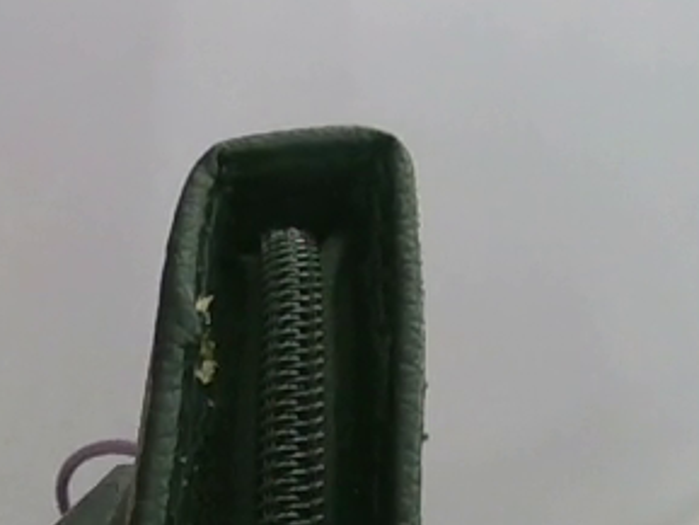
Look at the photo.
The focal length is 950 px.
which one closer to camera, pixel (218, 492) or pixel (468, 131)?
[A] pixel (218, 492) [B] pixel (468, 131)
[A] pixel (218, 492)
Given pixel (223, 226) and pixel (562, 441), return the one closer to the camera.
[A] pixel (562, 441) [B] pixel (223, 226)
[B] pixel (223, 226)
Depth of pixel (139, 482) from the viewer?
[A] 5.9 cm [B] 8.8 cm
[B] 8.8 cm
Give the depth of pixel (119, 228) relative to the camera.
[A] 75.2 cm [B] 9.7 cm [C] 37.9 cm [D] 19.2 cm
[A] 75.2 cm
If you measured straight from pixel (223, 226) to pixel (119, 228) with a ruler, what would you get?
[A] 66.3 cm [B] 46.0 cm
[A] 66.3 cm
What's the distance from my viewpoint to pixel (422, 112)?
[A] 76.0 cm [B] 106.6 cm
[A] 76.0 cm
